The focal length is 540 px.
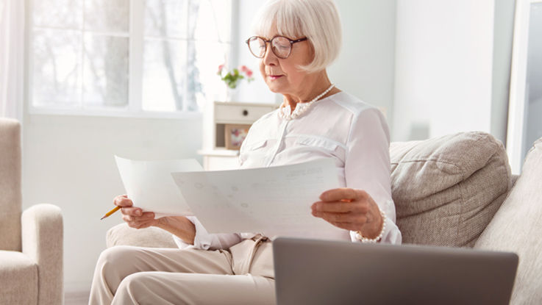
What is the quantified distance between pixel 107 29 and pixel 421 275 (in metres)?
3.40

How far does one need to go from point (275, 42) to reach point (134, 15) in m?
2.52

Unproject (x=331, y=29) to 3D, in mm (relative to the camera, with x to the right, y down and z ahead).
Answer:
(162, -331, 1455)

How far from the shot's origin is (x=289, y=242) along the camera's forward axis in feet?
2.44

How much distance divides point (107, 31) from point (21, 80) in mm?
658

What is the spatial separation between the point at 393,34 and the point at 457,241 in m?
2.58

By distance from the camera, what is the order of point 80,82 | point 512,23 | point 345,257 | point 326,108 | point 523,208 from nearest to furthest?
point 345,257 → point 523,208 → point 326,108 → point 512,23 → point 80,82

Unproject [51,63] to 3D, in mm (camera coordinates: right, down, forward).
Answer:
(-1458, -590, 3598)

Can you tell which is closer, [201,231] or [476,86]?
[201,231]

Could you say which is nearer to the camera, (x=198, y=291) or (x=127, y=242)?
(x=198, y=291)

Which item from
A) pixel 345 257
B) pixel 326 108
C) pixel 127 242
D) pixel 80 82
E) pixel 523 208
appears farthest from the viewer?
pixel 80 82

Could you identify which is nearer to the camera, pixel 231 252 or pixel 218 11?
pixel 231 252

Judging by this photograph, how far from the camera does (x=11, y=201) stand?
259cm

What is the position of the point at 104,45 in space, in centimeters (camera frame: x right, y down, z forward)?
(-113, -73, 369)

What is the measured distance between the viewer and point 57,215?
2326 mm

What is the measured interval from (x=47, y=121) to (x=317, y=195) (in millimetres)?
2925

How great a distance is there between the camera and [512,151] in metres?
2.61

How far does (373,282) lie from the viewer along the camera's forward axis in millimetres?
722

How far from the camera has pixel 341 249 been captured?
73 centimetres

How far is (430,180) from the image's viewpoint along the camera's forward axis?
1374 mm

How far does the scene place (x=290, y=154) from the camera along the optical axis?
1425 mm

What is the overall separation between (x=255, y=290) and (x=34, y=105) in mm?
2825

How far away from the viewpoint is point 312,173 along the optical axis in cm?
93
